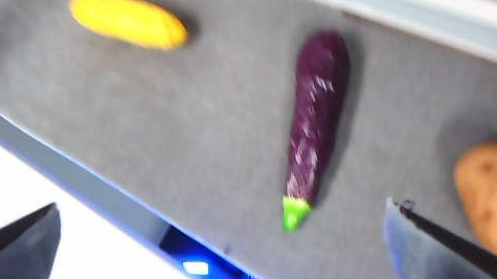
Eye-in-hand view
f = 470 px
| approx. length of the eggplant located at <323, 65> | 14.9 cm. |
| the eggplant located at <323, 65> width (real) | 3.6 cm. |
